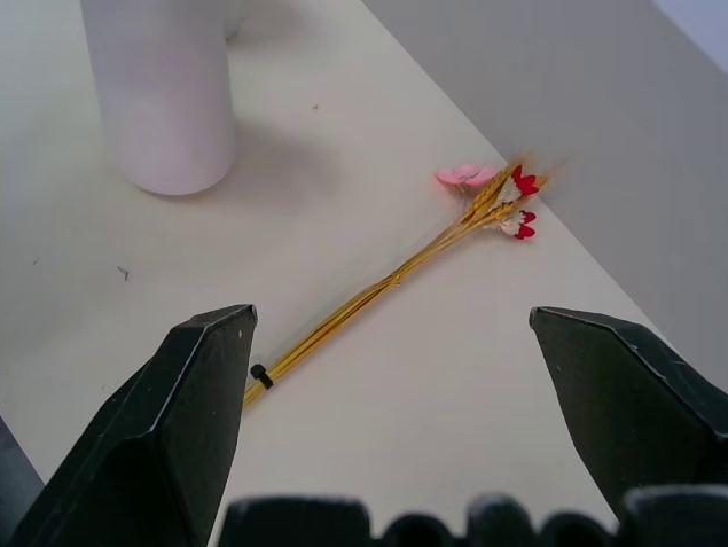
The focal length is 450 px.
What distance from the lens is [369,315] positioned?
32.1 centimetres

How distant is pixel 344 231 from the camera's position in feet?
1.114

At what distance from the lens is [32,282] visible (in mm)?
259

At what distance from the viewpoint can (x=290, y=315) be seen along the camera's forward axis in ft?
0.990

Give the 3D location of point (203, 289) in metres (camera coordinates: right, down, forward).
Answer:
(-0.103, 0.010, 0.289)

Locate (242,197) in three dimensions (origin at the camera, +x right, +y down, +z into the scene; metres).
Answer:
(-0.087, -0.054, 0.322)

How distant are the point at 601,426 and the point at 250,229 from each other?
271mm

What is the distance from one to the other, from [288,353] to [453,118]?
276 mm

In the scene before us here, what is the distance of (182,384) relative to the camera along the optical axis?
64 mm

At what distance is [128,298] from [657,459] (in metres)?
0.279

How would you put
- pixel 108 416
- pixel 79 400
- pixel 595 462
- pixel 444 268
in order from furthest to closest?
pixel 444 268 > pixel 79 400 > pixel 595 462 > pixel 108 416

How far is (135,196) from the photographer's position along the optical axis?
297 millimetres

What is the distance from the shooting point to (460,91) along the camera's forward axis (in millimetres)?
445

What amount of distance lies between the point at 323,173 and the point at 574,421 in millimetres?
295

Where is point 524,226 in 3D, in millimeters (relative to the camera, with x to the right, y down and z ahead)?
(134, -39, 378)

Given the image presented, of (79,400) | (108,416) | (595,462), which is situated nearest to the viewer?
(108,416)

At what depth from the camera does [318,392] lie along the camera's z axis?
289mm

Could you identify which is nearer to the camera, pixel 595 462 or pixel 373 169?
pixel 595 462

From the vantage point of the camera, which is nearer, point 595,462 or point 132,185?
point 595,462

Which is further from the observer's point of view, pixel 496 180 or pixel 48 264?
pixel 496 180

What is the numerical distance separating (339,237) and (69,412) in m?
0.199

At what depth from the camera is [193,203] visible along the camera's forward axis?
0.308 m
